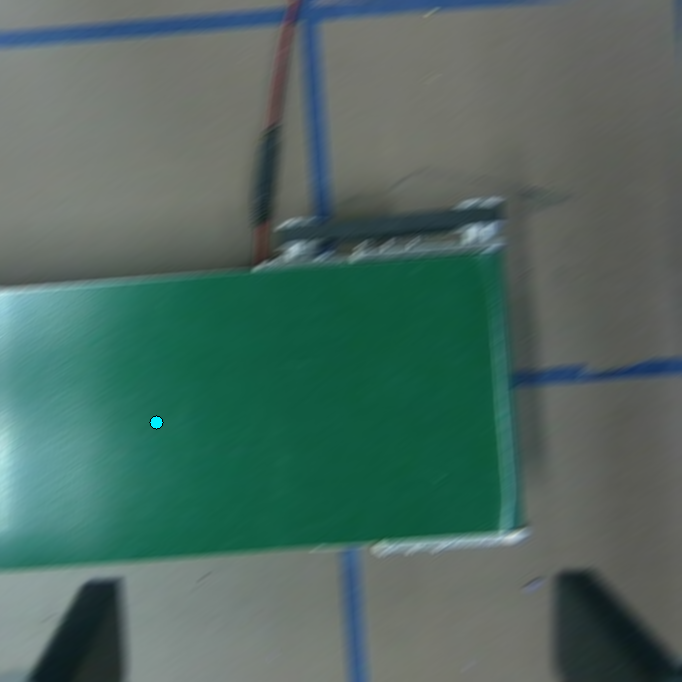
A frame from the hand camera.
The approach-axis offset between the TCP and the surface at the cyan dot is 222 millimeters.
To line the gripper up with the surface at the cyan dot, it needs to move 79 millimeters to the left.
